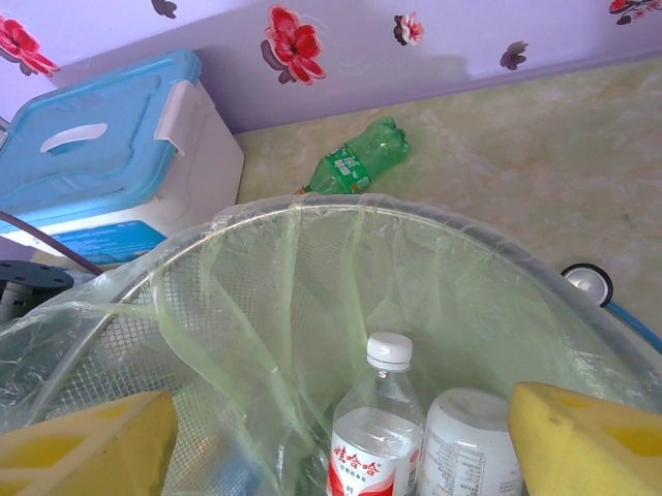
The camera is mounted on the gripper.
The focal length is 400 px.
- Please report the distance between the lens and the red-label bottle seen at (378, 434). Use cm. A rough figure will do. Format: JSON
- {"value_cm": 27}
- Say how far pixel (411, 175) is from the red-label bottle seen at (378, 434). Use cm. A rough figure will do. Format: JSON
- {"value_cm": 34}
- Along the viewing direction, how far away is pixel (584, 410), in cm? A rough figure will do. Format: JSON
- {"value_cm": 7}
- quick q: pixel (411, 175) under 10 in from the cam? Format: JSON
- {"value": false}
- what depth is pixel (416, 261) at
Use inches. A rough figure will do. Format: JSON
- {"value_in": 7}
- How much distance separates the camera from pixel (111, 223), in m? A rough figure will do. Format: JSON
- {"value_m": 0.50}
